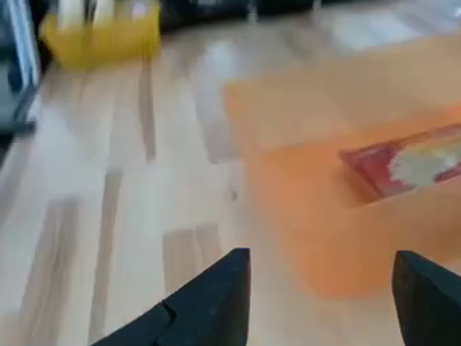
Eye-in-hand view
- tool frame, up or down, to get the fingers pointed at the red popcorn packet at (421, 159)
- down
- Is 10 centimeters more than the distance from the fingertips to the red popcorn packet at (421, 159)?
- no
